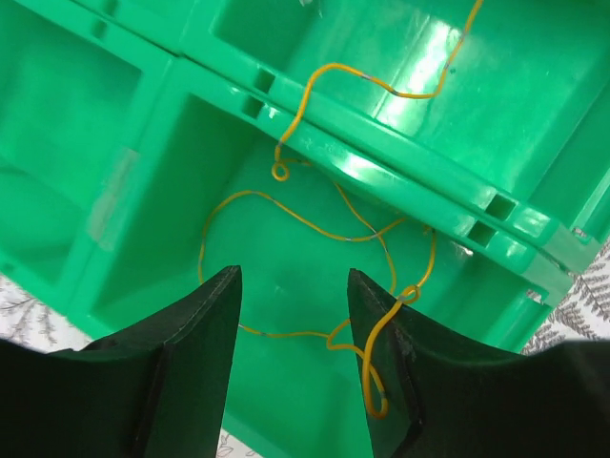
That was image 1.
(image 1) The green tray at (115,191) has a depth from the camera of 5.8 inches.
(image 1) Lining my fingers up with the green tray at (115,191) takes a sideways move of 2.8 inches left.
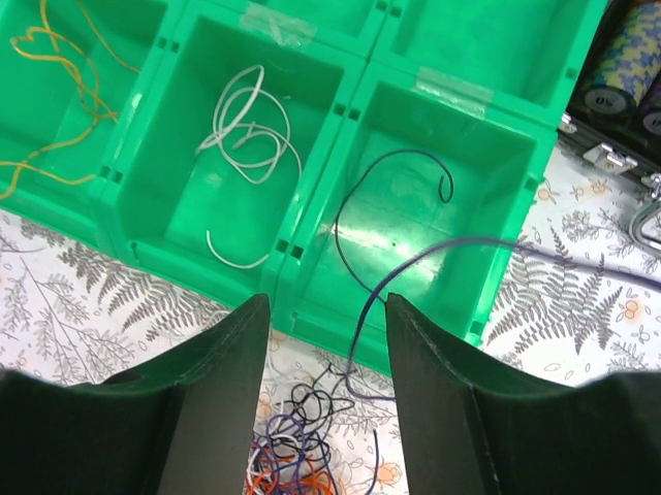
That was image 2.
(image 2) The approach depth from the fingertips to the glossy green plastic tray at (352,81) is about 6.0 inches.
